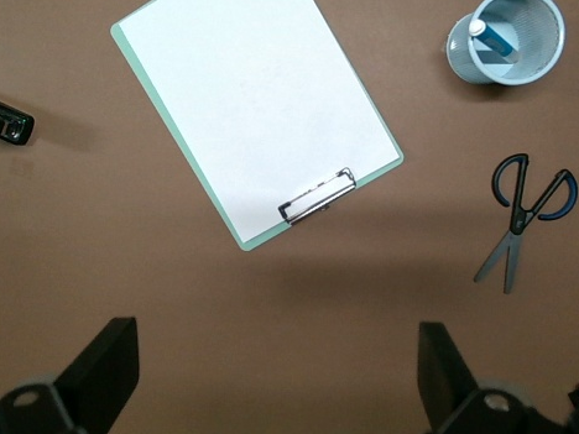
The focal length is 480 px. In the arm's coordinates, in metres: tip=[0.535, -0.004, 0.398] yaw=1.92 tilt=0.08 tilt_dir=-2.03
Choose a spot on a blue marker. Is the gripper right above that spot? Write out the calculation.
Blue marker: at (481, 32)
Where the gripper would land: (320, 191)
Gap right in the image ≈ 0.149 m
Gap up in the image ≈ 0.155 m
Image right, in the arm's axes = (cos(yaw), sin(yaw)) = (cos(1.92), sin(1.92)) = (-0.342, 0.940)
Image up, in the arm's axes = (-sin(yaw), cos(yaw)) = (-0.940, -0.342)
Move = gap right · image right + gap up · image up = 0.149 · (-0.342, 0.940) + 0.155 · (-0.940, -0.342) = (-0.197, 0.087) m
Target = tip + move = (0.535, -0.004) + (-0.197, 0.087) = (0.338, 0.083) m
Distance to move = √((-0.197)² + 0.087²) = 0.215 m
Lined up (within 0.02 m)? 0.215 ≥ 0.02, so no
